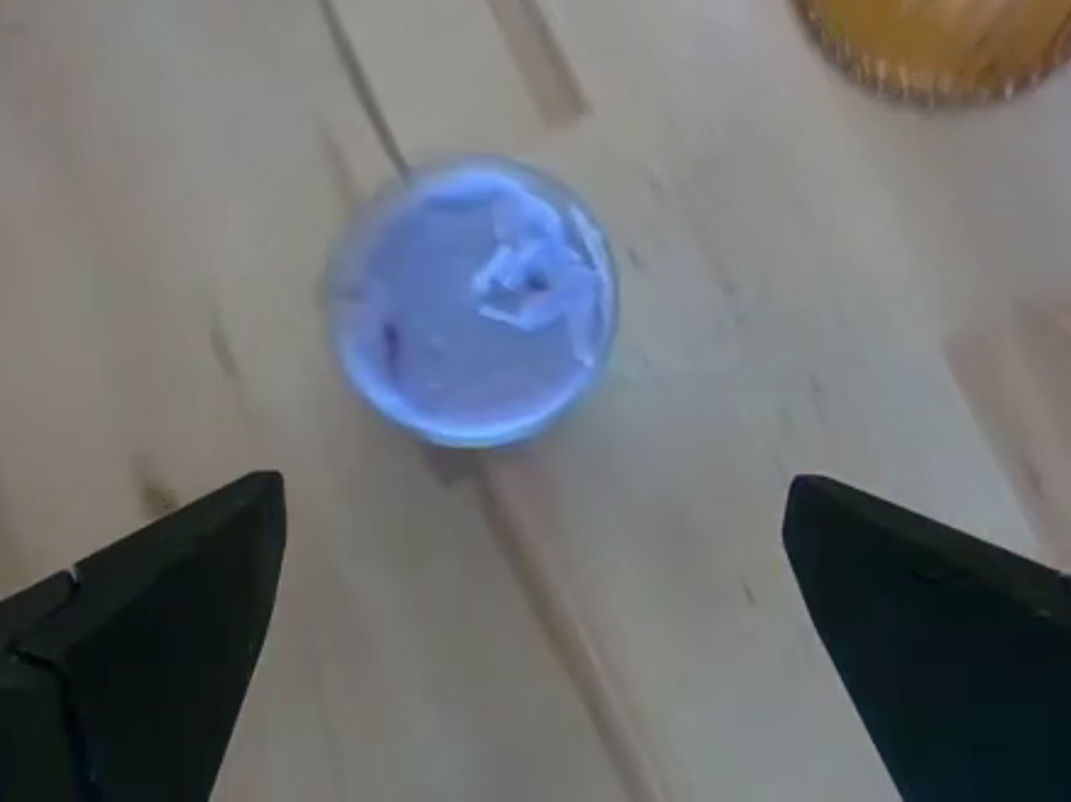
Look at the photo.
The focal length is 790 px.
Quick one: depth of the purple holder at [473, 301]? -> ~5.9 in
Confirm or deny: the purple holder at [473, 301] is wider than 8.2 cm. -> No
